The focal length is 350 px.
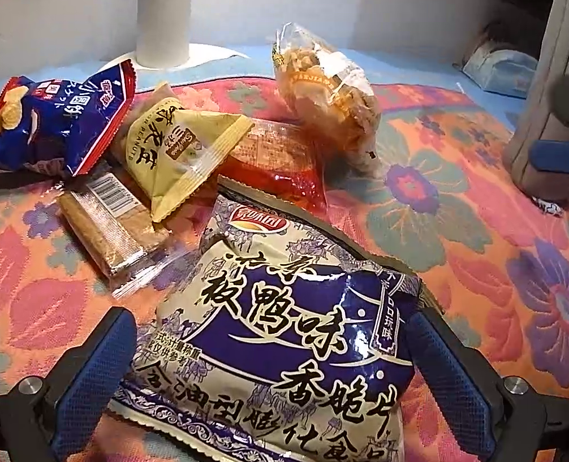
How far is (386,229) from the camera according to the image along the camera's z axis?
202 millimetres

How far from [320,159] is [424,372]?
0.473 feet

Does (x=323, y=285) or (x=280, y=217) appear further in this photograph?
(x=280, y=217)

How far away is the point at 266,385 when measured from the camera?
98mm

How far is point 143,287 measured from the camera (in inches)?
5.88

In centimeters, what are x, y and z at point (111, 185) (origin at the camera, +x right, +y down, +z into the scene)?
(-9.2, -2.4, 16.7)

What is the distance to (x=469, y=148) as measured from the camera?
0.286 m

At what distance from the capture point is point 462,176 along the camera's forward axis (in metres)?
0.254

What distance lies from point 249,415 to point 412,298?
0.229 feet

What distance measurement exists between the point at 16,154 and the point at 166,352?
5.69 inches

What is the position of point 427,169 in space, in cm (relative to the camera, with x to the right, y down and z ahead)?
(11.1, -4.6, 24.9)

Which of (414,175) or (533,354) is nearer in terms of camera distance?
(533,354)

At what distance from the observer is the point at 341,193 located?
8.47 inches

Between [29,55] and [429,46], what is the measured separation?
55.3 cm

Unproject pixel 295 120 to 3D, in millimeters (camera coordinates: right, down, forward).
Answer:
(8, -76, 233)

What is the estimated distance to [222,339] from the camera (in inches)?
4.15

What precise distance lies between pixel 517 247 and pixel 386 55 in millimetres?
351

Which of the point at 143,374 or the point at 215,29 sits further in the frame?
the point at 215,29

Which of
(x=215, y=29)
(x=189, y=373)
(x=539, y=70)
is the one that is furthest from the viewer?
(x=215, y=29)

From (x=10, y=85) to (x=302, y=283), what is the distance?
23.4cm

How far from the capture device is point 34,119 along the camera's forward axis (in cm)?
14.8

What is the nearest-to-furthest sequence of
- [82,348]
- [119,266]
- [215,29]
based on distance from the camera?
[82,348] → [119,266] → [215,29]

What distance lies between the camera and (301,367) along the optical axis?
99mm
